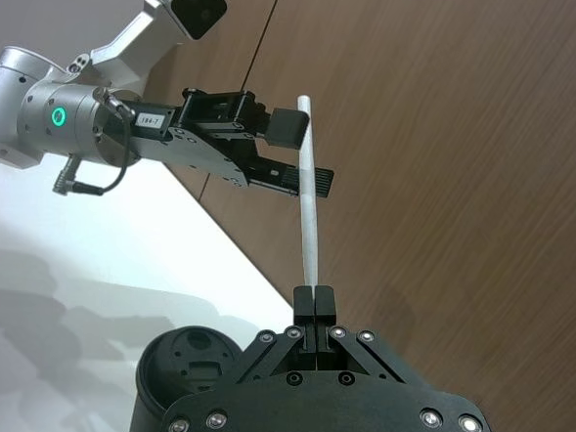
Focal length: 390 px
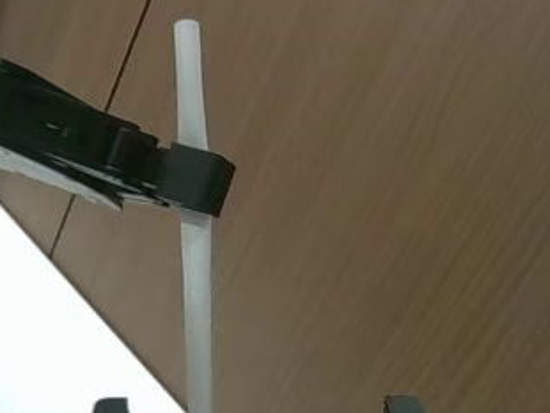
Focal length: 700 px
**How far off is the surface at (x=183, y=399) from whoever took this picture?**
The distance between the lens and the surface at (x=183, y=399) is 24 inches.

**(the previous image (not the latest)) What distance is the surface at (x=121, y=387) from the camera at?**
The camera's distance to the surface at (x=121, y=387) comes out to 14 inches.

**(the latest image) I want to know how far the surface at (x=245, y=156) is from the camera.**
The surface at (x=245, y=156) is at a depth of 23 inches.

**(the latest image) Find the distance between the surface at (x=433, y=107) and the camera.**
The picture puts the surface at (x=433, y=107) at a depth of 19 inches.

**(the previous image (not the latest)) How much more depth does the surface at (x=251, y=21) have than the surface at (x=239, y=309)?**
Relative to the surface at (x=239, y=309), the surface at (x=251, y=21) is further back by 5 inches.

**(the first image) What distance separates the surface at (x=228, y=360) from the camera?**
Looking through the camera, the surface at (x=228, y=360) is about 12 inches away.

